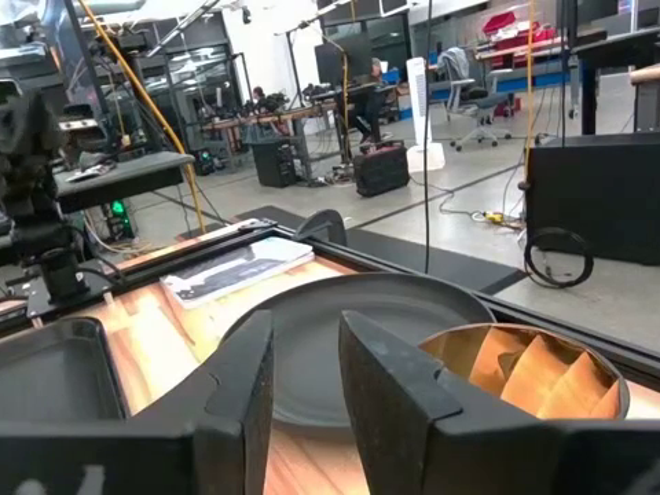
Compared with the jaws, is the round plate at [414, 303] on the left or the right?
right

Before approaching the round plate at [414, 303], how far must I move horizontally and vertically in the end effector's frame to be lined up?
right 152mm, then down 175mm

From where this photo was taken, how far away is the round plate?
approx. 497mm

